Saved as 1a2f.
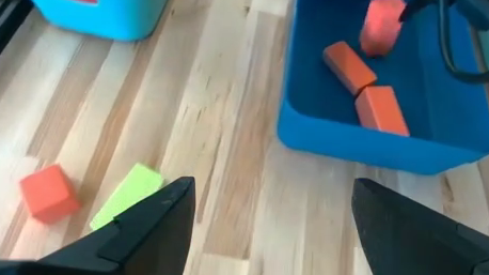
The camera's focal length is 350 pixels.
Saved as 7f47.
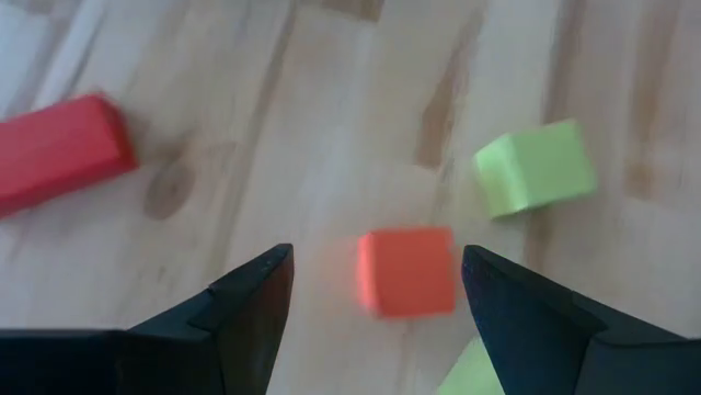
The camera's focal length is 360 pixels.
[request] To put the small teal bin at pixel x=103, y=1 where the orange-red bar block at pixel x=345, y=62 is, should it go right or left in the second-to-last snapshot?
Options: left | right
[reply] right
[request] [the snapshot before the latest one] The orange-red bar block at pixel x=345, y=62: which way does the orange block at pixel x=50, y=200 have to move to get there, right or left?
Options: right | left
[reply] right
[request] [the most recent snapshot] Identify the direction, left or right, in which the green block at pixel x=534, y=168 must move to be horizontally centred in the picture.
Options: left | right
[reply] left
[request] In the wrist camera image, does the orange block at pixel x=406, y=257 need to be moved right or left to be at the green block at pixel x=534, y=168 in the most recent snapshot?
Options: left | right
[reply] right
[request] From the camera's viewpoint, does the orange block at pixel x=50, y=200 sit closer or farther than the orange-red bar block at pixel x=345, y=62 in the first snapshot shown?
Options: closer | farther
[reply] closer
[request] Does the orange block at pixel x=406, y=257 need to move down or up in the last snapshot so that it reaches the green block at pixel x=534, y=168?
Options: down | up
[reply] up
